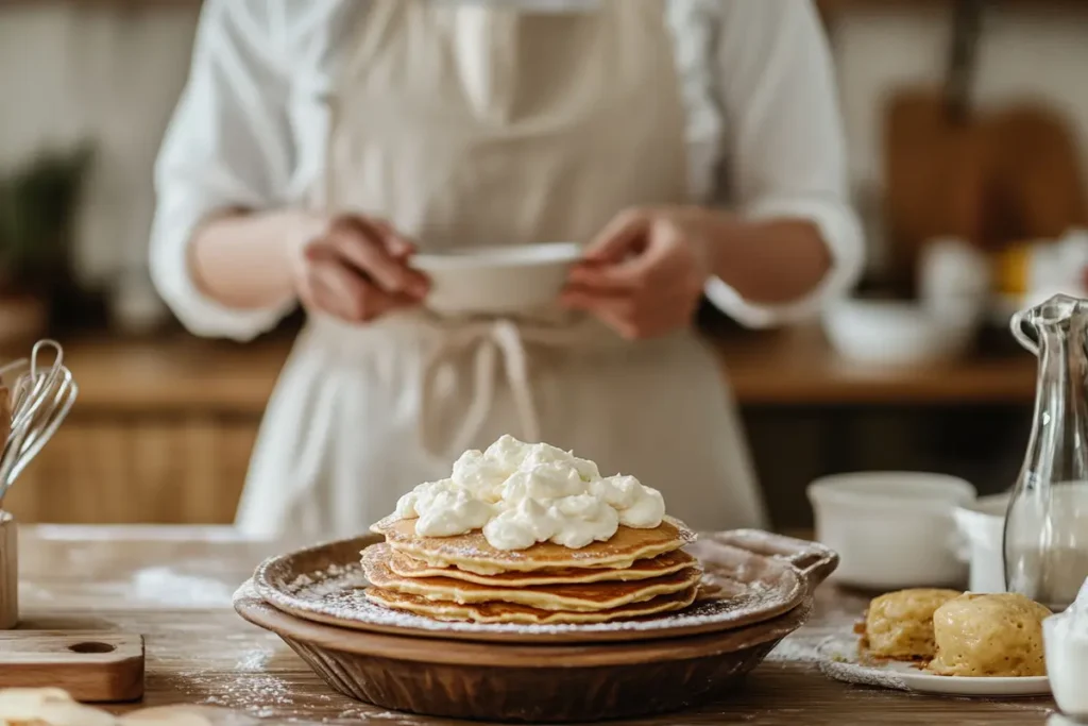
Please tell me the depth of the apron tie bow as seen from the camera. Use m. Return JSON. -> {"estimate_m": 1.82}
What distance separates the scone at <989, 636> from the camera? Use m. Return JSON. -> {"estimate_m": 1.25}
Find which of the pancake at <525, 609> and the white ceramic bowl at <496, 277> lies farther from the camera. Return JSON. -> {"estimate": "white ceramic bowl"}
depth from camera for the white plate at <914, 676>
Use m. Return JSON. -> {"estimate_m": 1.25}
